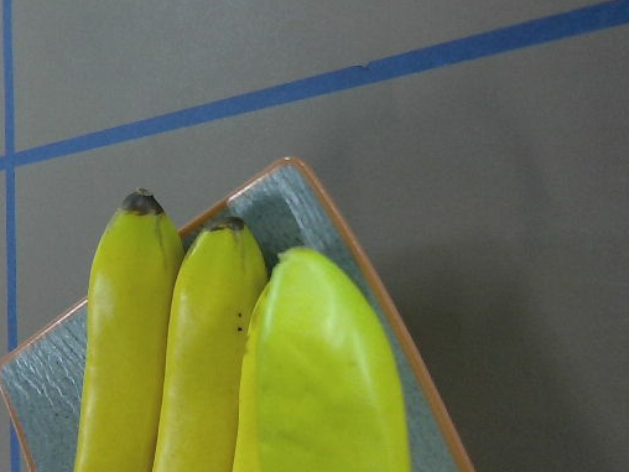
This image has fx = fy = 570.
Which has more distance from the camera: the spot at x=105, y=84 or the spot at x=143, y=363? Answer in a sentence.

The spot at x=105, y=84 is the farther one.

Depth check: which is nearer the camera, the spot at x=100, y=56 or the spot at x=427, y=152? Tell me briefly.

The spot at x=427, y=152, I think.

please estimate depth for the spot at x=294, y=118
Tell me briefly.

Approximately 287 millimeters.

